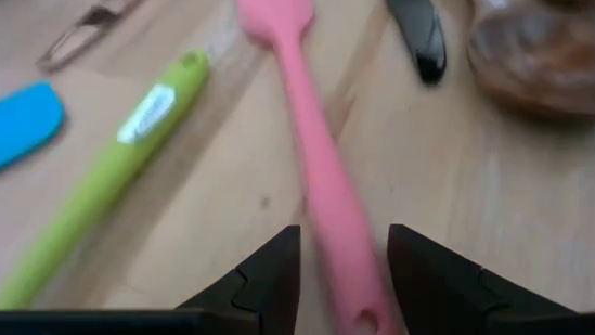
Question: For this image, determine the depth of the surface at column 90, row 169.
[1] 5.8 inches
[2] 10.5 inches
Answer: 1

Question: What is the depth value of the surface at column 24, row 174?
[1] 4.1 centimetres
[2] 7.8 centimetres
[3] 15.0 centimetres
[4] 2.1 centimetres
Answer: 3

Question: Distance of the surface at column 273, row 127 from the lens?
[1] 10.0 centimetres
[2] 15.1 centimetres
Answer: 2

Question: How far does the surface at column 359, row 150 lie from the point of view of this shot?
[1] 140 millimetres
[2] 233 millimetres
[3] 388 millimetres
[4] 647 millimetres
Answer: 1

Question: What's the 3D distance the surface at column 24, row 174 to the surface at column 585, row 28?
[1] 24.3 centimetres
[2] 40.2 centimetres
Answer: 1

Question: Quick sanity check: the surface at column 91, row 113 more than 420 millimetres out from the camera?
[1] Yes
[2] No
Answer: 2

